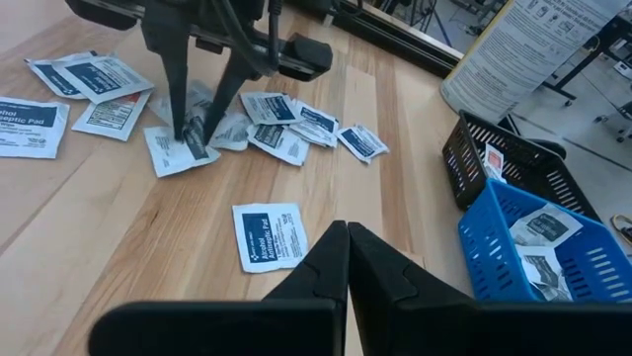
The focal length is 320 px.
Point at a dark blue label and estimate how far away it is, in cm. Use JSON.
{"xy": [260, 240], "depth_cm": 21.7}
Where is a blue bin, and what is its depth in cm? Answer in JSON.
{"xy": [591, 257], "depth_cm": 30.9}
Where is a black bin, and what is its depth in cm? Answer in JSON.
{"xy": [536, 172], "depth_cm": 40.0}
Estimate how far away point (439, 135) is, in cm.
41.5
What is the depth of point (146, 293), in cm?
17.1
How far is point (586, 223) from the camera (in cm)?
30.7
